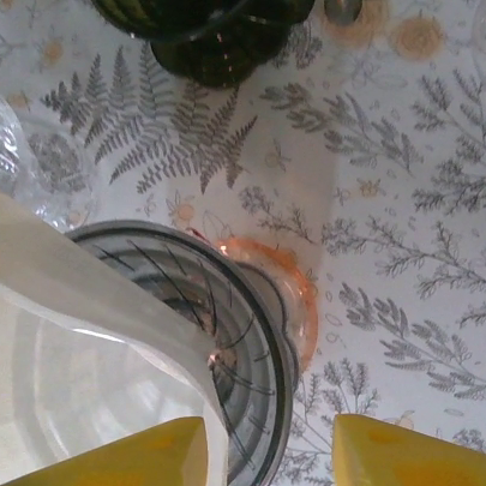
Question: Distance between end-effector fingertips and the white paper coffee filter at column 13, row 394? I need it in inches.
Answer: Approximately 4.1 in.

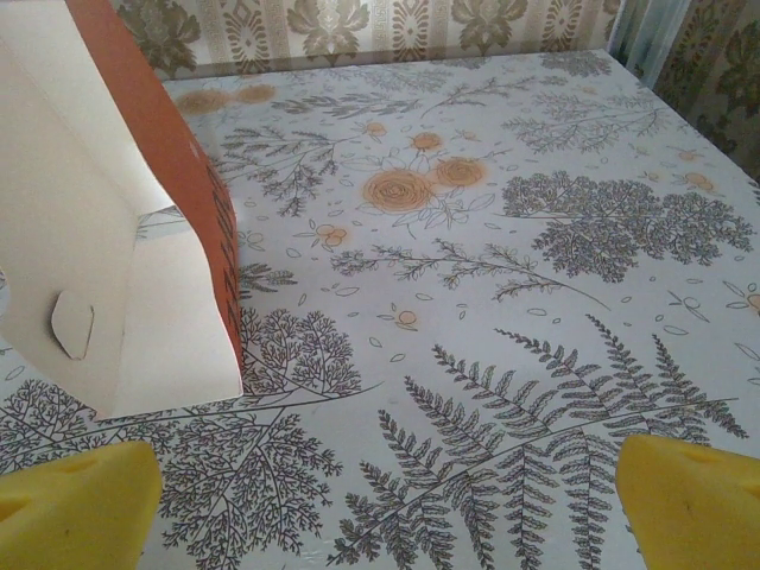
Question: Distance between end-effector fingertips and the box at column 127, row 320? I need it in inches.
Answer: Approximately 6.5 in.

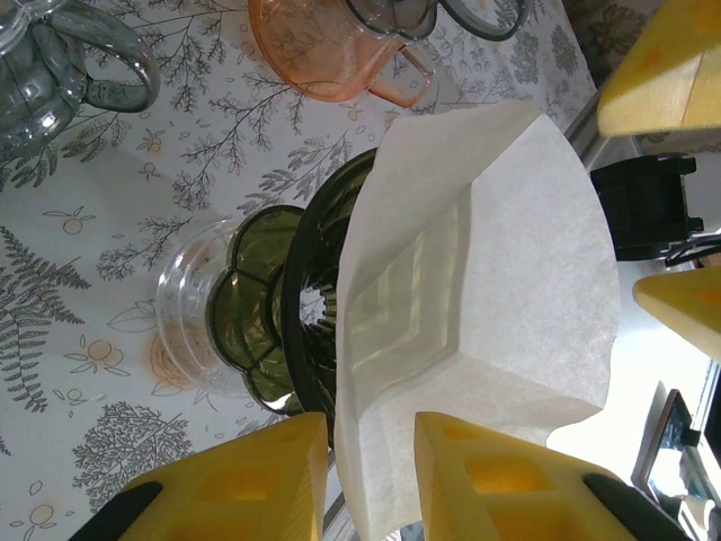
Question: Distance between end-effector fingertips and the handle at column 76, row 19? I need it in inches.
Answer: Approximately 7.2 in.

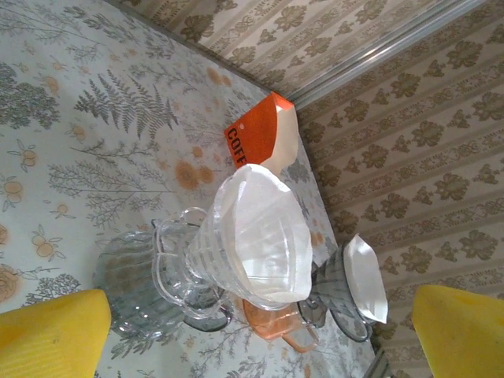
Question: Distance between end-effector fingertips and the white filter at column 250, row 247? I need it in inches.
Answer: Approximately 7.1 in.

